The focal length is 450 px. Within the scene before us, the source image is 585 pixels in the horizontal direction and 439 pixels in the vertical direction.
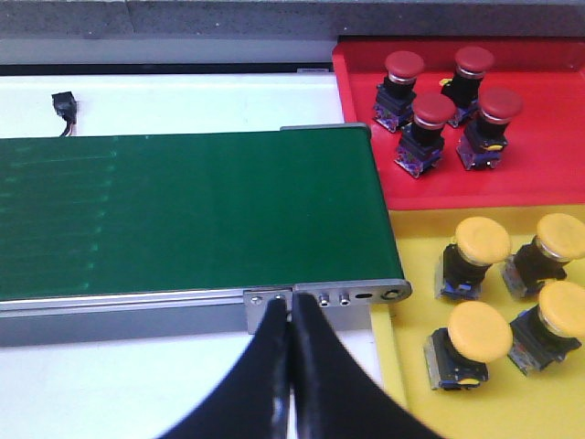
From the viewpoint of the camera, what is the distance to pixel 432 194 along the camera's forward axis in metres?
0.432

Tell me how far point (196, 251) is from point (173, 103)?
0.834 feet

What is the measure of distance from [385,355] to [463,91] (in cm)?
28.6

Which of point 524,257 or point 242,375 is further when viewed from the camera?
point 524,257

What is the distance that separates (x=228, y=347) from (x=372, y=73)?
36.6 cm

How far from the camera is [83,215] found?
12.90 inches

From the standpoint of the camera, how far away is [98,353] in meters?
0.337

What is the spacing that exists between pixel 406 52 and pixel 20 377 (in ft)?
1.405

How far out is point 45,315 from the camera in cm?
29.9

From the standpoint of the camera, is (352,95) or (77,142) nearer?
(77,142)

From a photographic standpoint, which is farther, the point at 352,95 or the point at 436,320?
the point at 352,95

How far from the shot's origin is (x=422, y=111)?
1.292 ft

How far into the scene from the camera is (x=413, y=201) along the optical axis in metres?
0.391

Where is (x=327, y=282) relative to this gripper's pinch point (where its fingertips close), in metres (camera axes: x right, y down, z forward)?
(0.022, 0.017, 0.183)

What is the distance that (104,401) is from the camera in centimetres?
31.7

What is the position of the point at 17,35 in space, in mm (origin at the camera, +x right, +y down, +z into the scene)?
(-293, -187, 488)

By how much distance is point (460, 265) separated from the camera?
0.332 metres

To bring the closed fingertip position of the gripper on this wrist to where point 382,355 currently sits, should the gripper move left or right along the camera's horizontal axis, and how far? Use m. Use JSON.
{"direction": "right", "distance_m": 0.062}

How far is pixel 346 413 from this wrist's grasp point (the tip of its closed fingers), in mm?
51

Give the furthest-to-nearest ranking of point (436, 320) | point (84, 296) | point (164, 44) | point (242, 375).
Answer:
point (164, 44)
point (436, 320)
point (84, 296)
point (242, 375)

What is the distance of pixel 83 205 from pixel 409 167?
0.965 feet

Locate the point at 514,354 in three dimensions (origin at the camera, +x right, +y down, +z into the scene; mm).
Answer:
(162, 105, 329)

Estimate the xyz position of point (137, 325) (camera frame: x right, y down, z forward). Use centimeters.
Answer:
(-10.8, 8.2, 32.2)

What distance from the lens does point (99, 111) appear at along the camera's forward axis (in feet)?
1.630

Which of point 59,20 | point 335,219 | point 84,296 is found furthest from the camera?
point 59,20

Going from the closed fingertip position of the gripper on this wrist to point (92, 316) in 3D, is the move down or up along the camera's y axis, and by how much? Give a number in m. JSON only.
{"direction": "down", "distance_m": 0.041}

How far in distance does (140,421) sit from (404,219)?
25.6 cm
